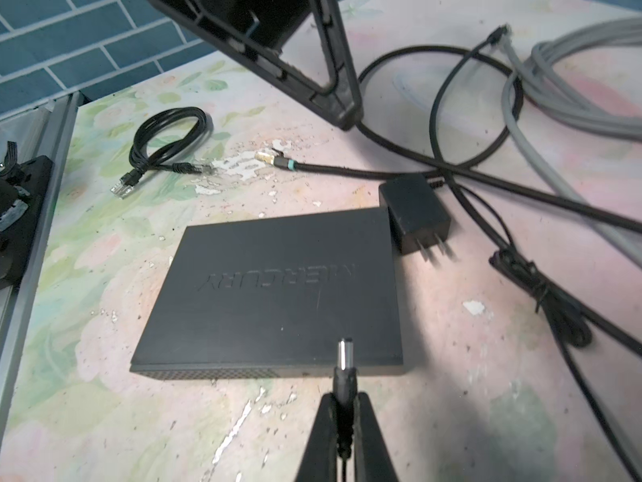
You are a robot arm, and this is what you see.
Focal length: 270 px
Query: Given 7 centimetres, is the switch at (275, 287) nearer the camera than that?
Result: No.
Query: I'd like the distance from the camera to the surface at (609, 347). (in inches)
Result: Roughly 5 inches.
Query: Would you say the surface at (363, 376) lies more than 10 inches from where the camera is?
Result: No.
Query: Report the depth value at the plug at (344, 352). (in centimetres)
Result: Roughly 9 centimetres.
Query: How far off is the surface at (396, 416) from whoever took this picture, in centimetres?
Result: Roughly 14 centimetres.
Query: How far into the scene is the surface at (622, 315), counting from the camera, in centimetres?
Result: Roughly 14 centimetres.
